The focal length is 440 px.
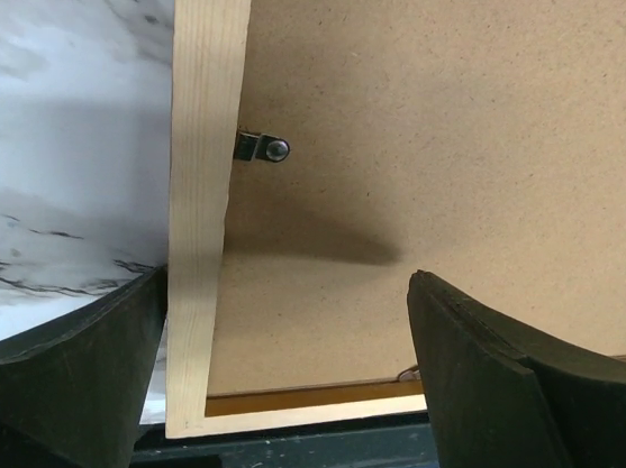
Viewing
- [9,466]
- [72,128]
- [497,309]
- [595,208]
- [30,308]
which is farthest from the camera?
[497,309]

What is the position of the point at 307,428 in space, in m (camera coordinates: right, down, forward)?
(-0.003, 0.112, 0.253)

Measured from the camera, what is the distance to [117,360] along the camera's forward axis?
0.10 meters

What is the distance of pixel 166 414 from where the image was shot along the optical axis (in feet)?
0.56

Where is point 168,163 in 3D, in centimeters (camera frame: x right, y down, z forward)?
(-4.1, -2.0, 12.5)

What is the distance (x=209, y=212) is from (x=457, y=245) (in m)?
0.10

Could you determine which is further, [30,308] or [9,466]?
[30,308]

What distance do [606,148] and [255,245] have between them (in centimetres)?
12.9

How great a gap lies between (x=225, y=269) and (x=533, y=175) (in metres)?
0.11

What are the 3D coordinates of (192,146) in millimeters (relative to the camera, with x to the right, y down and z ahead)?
(-30, -22, 110)

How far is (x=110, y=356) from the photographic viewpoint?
3.95 inches

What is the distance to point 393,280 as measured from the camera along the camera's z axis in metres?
0.17

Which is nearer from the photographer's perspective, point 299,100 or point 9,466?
point 9,466

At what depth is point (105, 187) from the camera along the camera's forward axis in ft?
0.41

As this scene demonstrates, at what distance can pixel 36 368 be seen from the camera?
0.07m

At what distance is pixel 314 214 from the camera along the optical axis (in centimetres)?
14.3

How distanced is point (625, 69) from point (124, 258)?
172 mm

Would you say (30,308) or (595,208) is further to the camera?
(595,208)

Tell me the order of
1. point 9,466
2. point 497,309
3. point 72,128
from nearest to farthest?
point 9,466 < point 72,128 < point 497,309

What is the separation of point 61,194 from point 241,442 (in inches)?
7.10

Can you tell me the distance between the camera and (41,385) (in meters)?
0.07

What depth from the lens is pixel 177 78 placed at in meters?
0.10

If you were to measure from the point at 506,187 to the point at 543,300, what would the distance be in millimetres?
76
